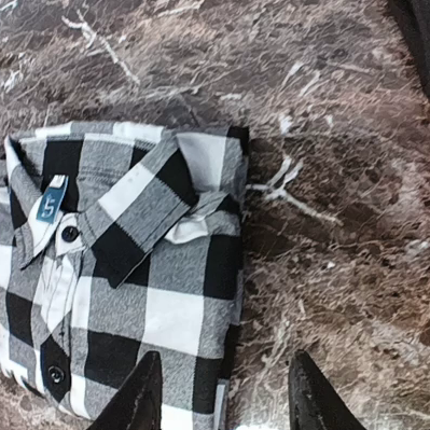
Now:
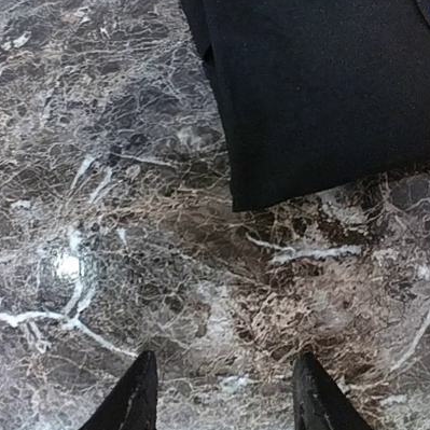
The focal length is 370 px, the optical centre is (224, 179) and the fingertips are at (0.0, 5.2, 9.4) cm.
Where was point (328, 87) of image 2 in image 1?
out of view
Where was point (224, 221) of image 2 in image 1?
[412, 114]
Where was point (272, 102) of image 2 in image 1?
out of view
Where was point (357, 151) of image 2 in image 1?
out of view
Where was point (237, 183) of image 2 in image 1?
out of view
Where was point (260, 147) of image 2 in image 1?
out of view
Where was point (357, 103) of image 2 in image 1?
out of view
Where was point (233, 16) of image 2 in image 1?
out of view
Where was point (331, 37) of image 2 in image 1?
out of view
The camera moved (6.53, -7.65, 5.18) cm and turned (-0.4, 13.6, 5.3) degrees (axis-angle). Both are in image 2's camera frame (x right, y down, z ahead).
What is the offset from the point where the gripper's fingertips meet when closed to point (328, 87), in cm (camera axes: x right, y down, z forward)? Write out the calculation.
In image 1: out of view, so can't triangulate
Depth by eye ≈ 16.5 cm
Right of the camera ≈ 4.9 cm
Down from the camera ≈ -4.3 cm
From the fingertips = (right, down, depth) − fingertips = (4.9, -4.3, 16.5) − (0.0, 5.2, 9.4) = (4.9, -9.5, 7.1) cm
If I closed now, would that point be between the fingertips? no
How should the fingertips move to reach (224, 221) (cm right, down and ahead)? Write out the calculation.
In image 1: (412, 114)
Lens distortion: too large to triangulate
Depth by eye ≈ 19.5 cm
Right of the camera = (x − centre x) × depth ÷ focal length = (224 − 224) × 19.5 ÷ 370 = 0.0 cm
Down from the camera = (y − centre y) × depth ÷ focal length = (221 − 179) × 19.5 ÷ 370 = 2.2 cm
From the fingertips = (right, down, depth) − fingertips = (0.0, 2.2, 19.5) − (0.0, 5.2, 9.4) = (0.0, -3.0, 10.1) cm
If I closed now, would that point be between the fingertips? no
